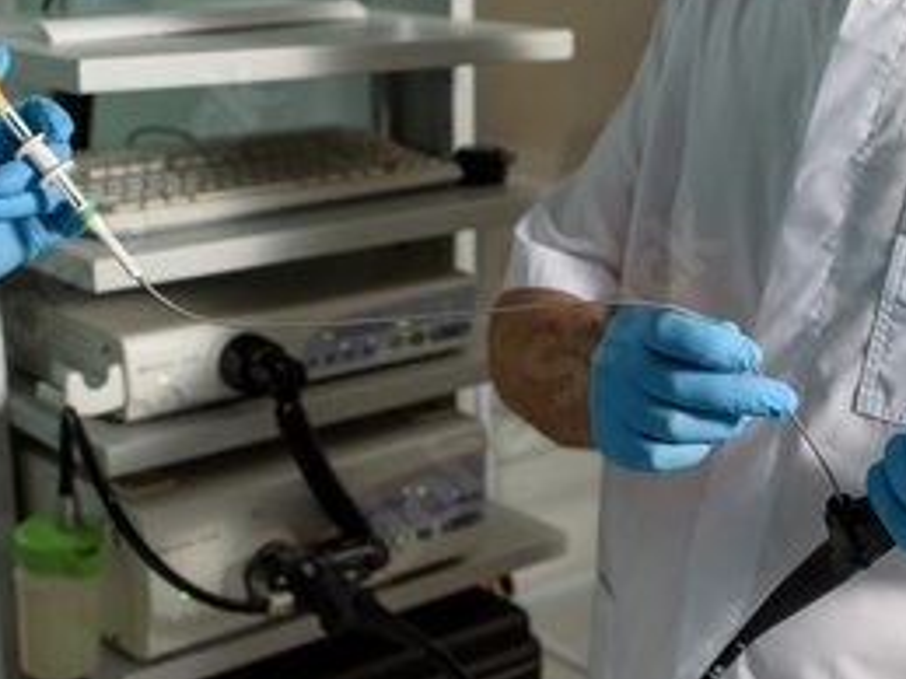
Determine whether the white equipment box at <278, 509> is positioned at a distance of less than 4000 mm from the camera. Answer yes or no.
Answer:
Yes
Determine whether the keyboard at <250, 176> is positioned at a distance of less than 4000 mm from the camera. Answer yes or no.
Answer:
Yes
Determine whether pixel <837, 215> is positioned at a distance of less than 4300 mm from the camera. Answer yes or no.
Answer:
Yes
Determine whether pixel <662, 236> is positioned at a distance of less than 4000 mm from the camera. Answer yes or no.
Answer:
Yes
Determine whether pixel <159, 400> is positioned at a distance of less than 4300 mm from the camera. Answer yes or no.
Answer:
Yes
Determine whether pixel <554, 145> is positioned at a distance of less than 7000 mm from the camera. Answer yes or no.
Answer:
Yes
